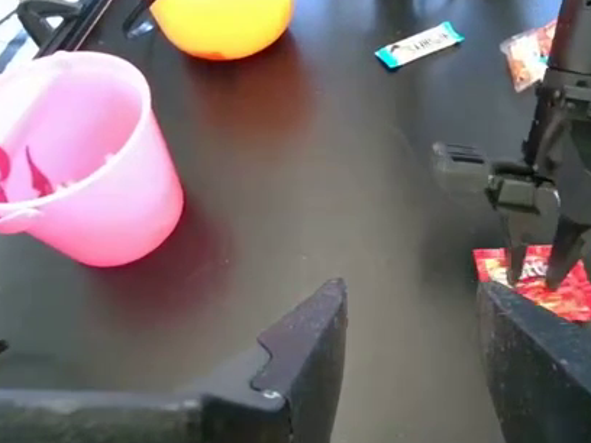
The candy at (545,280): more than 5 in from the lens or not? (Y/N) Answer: Y
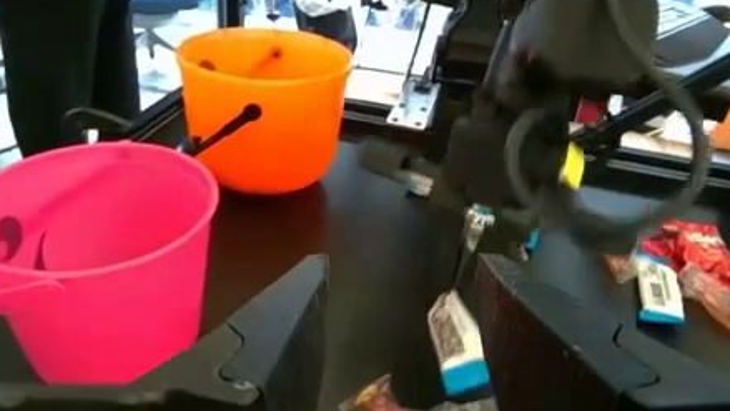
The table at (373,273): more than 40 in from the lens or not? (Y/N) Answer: N
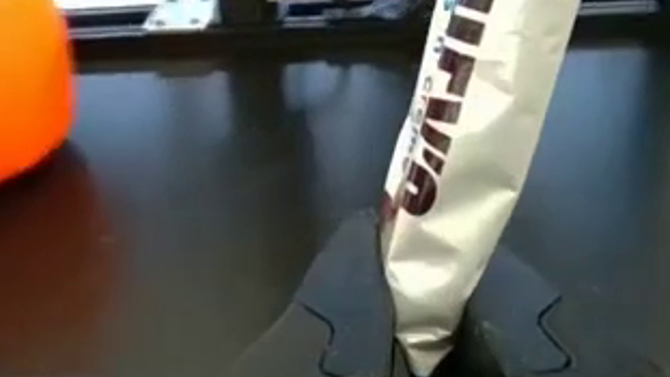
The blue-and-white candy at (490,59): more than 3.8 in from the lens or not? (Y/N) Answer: N
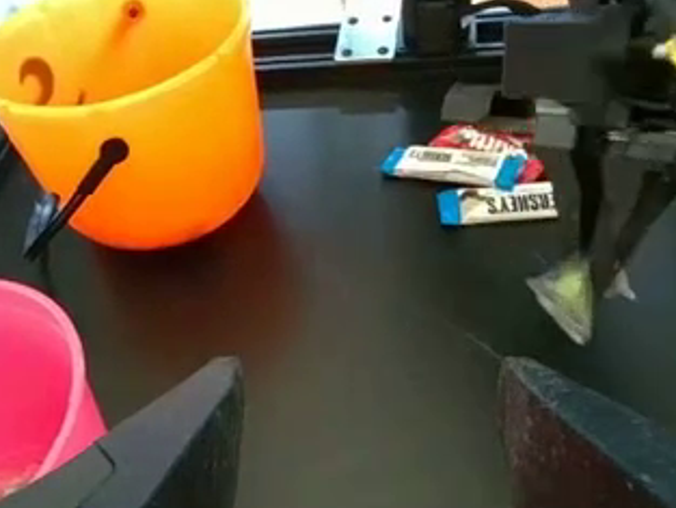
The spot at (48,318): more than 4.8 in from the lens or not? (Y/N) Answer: Y
